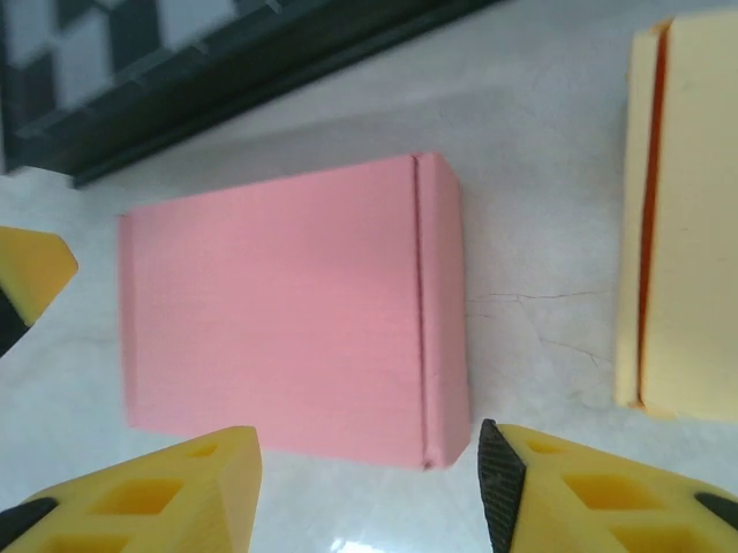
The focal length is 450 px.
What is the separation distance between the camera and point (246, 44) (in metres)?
0.184

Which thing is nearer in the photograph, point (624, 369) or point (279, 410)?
point (624, 369)

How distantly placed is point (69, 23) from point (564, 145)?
9.89 inches

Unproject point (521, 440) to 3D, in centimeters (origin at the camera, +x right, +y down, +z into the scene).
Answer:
(2.8, 2.9, 7.9)

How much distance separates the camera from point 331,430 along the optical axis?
0.515 ft

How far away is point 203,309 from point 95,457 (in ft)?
0.570

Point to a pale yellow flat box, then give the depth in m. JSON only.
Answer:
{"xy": [692, 230], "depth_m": 0.113}

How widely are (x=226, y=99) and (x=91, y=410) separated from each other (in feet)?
0.692

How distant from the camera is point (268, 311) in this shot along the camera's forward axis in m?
0.170

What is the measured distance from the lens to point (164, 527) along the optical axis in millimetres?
57

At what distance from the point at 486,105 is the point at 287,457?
0.181 metres

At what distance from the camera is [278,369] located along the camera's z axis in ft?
0.551

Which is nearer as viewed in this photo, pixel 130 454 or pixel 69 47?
pixel 69 47

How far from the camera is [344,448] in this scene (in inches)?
6.09

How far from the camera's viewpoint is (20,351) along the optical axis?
32.1 centimetres

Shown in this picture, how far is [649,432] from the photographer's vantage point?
0.500 feet

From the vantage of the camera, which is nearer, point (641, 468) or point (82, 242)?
point (641, 468)

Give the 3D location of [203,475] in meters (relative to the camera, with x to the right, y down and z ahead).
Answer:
(-0.024, 0.030, 0.069)
